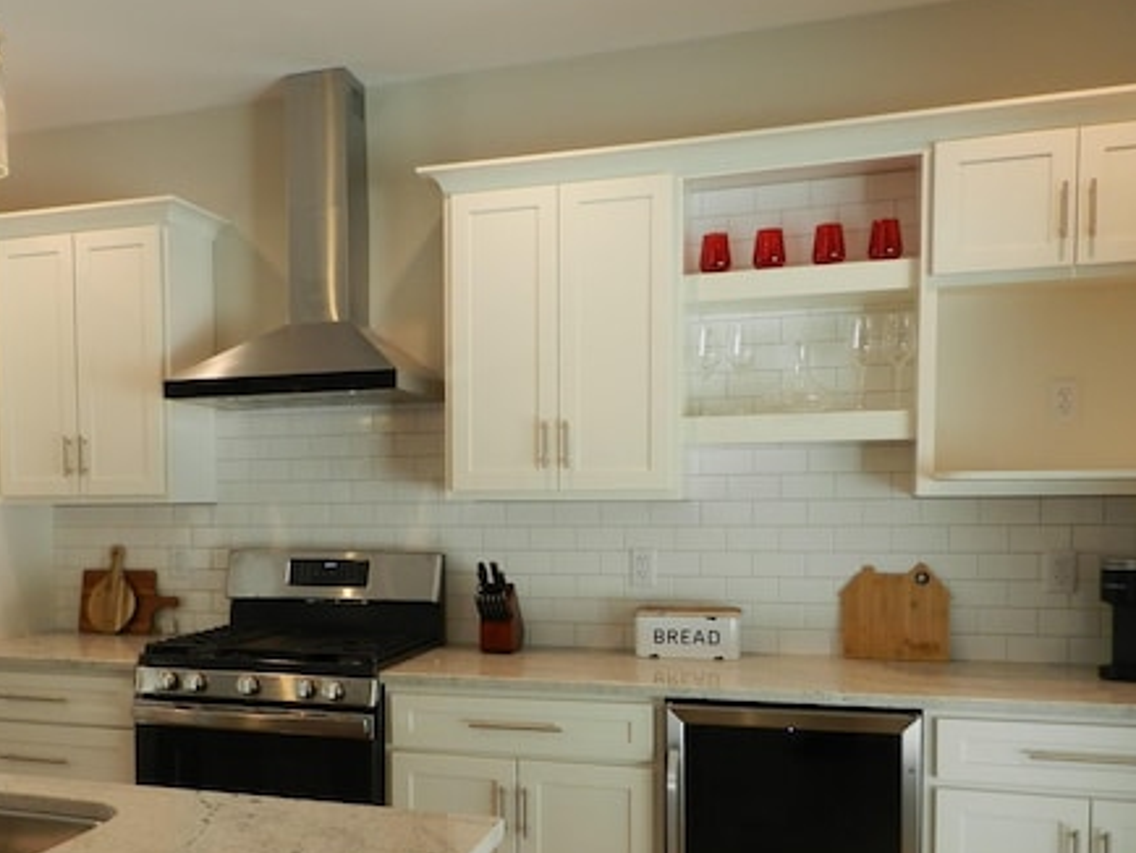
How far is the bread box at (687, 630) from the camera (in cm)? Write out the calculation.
Edges: (633, 632), (741, 633)
Real size ≈ 31.6 cm
Size in pixels = √((741 - 633)² + (633 - 632)²) = 108 px
Focal length ≈ 1130 px
Distance from the camera = focal length × real size / size in pixels = 1130 × 31.6 / 108 = 330.6 cm
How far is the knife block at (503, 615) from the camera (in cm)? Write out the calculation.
Edges: (507, 585), (509, 654)
Real size ≈ 21.5 cm
Size in pixels = √((509 - 507)² + (654 - 585)²) = 69 px
Distance from the camera = focal length × real size / size in pixels = 1130 × 21.5 / 69 = 352.1 cm
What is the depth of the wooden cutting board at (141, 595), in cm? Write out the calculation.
Edges: (79, 599), (180, 603)
Real size ≈ 37.2 cm
Size in pixels = √((180 - 79)² + (603 - 599)²) = 101 px
Distance from the camera = focal length × real size / size in pixels = 1130 × 37.2 / 101 = 416.2 cm
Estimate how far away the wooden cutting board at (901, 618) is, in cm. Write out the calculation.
Edges: (838, 612), (950, 612)
Real size ≈ 32.4 cm
Size in pixels = 950 - 838 = 112 px
Distance from the camera = focal length × real size / size in pixels = 1130 × 32.4 / 112 = 326.9 cm
